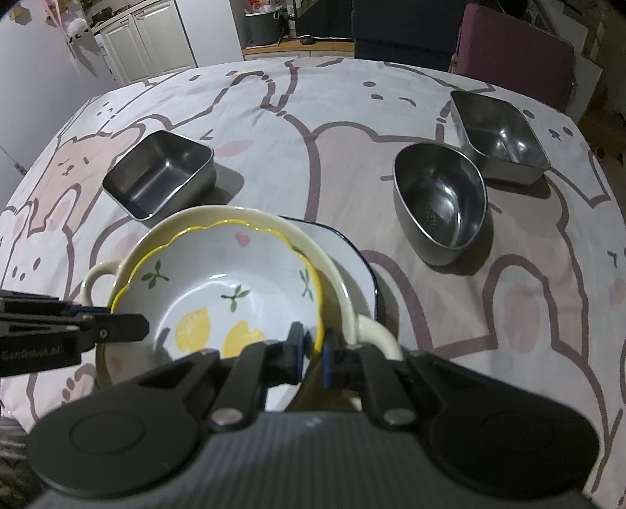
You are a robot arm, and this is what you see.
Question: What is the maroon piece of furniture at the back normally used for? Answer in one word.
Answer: Sitting

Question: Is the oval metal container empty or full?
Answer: Empty

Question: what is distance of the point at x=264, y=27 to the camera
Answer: I'd say 1495 millimetres.

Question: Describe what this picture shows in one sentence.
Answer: A black gripper is over a stack of bowls and dishes, with three small metal containers nearby on a table covered with a cartoon-print cloth.

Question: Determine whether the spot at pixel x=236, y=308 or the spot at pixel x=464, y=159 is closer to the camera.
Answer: The spot at pixel x=236, y=308 is in front.

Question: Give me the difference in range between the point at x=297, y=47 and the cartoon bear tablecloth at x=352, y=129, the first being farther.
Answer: Around 1260 millimetres, I think.

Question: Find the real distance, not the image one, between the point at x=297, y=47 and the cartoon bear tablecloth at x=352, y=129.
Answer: Estimated: 1841 millimetres.

